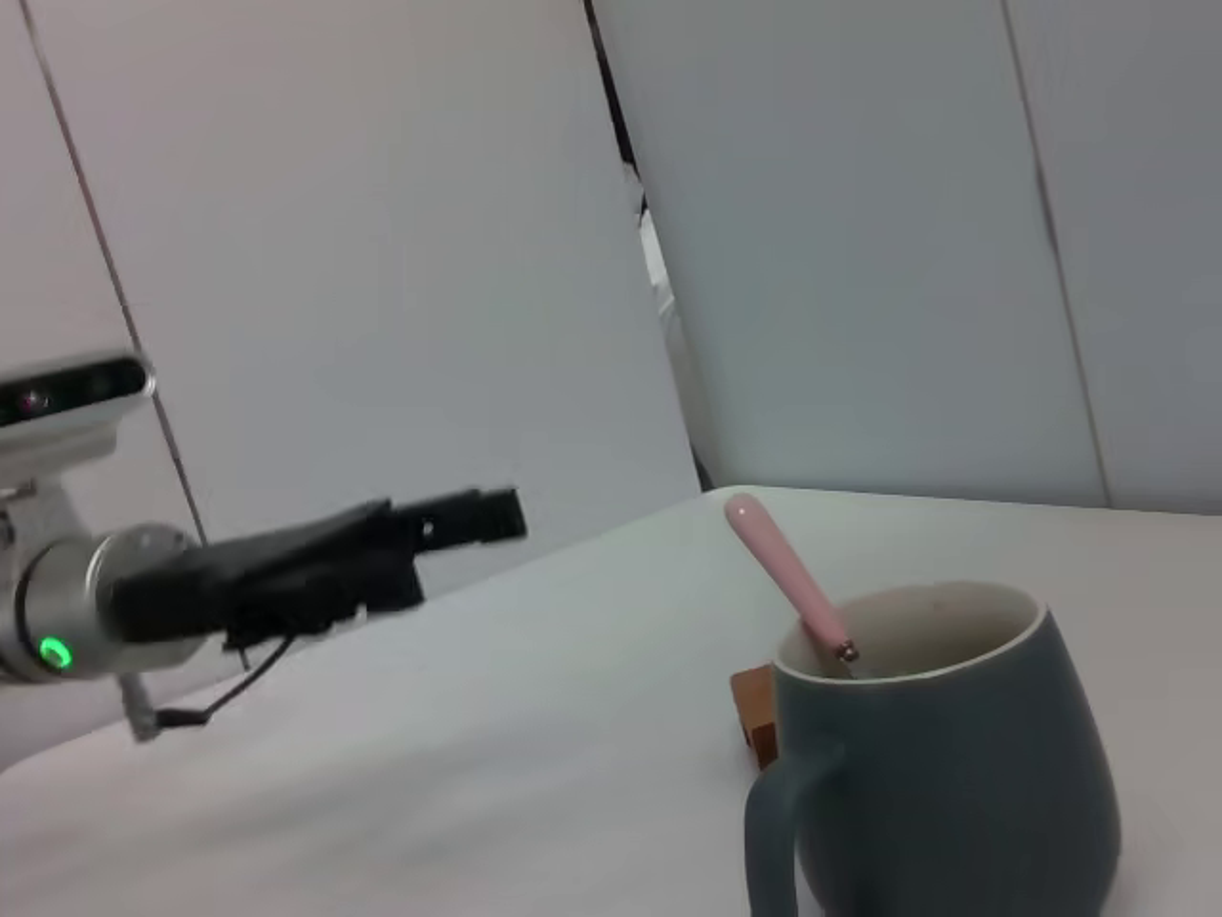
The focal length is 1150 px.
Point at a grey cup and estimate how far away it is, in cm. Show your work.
Location: (955, 767)
Edge pixels: (781, 749), (1102, 749)
Span in pixels = 1102 - 781 = 321 px
True span: about 8.5 cm
Depth = focal length * true span / span in pixels = 1150 * 8.5 / 321 = 30.5 cm
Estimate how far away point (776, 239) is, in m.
0.888
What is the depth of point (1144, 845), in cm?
35.7
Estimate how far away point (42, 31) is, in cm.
79.7
